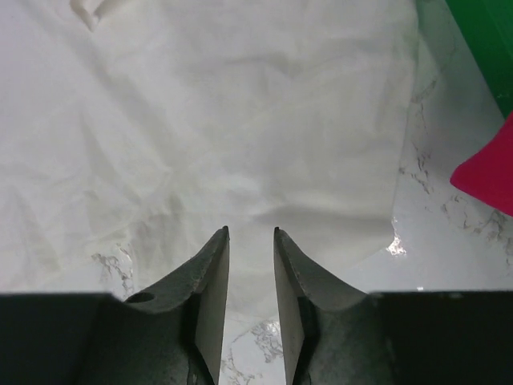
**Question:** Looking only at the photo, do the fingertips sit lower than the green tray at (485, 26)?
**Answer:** yes

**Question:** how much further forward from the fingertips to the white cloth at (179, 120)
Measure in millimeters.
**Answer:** roughly 89 millimeters

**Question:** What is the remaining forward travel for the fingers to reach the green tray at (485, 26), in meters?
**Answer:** roughly 0.078 meters

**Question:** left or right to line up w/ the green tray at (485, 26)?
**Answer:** right

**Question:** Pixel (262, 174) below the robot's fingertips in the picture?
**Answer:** no

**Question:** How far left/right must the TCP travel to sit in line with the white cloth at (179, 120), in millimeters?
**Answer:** left by 47 millimeters

